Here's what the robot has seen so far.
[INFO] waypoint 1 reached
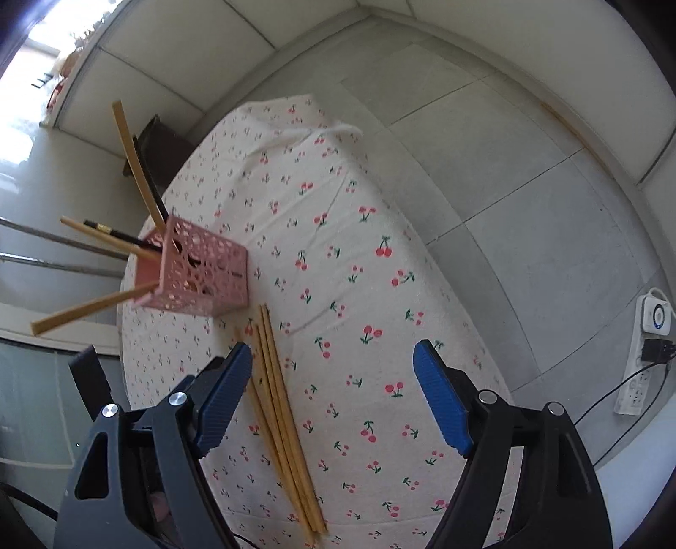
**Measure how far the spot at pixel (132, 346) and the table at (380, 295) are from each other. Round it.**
Measured in 3D, the distance from the spot at pixel (132, 346) to the table at (380, 295) is 0.52 m.

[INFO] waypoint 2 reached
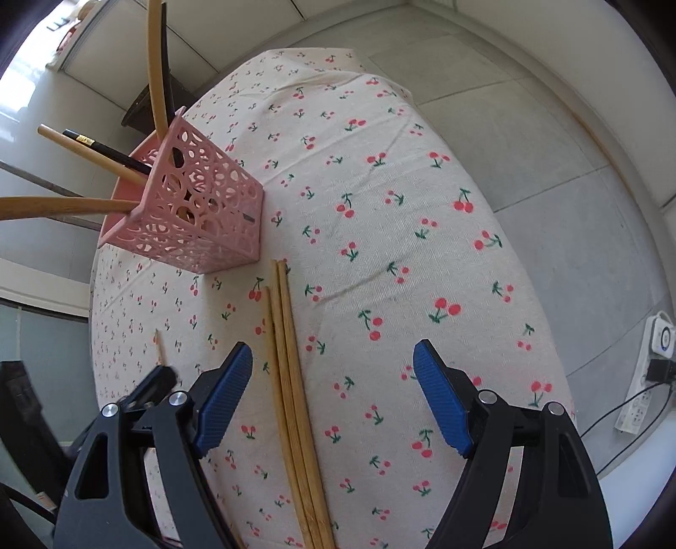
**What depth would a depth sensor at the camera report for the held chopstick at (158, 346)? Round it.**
In this image, the depth of the held chopstick at (158, 346) is roughly 0.22 m.

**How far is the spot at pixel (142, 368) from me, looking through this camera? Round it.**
Measured from the camera, the spot at pixel (142, 368) is 0.23 m away.

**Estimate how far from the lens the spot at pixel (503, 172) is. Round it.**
From where the picture was taken, the spot at pixel (503, 172) is about 0.37 m away.

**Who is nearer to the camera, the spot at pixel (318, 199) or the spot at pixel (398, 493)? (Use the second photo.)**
Looking at the spot at pixel (318, 199) and the spot at pixel (398, 493), the camera sits closer to the spot at pixel (398, 493).

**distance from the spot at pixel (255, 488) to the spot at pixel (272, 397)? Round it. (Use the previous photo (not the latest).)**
The Euclidean distance from the spot at pixel (255, 488) to the spot at pixel (272, 397) measures 0.13 m.

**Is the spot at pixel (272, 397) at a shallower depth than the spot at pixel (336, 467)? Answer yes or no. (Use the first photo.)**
no

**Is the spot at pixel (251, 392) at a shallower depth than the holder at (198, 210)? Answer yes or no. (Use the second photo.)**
no

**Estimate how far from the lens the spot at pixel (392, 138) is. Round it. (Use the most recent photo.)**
The picture puts the spot at pixel (392, 138) at a depth of 0.17 m.

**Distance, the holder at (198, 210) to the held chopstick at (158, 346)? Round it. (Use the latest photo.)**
distance from the holder at (198, 210) to the held chopstick at (158, 346) is roughly 0.18 m

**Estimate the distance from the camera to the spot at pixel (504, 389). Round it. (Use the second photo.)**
The estimated depth of the spot at pixel (504, 389) from the camera is 0.11 m.

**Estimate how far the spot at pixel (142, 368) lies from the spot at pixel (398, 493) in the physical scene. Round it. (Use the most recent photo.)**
The direct distance between the spot at pixel (398, 493) and the spot at pixel (142, 368) works out to 0.29 m.

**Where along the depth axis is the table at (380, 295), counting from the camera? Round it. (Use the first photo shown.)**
The table at (380, 295) appears at a camera distance of 0.19 m.

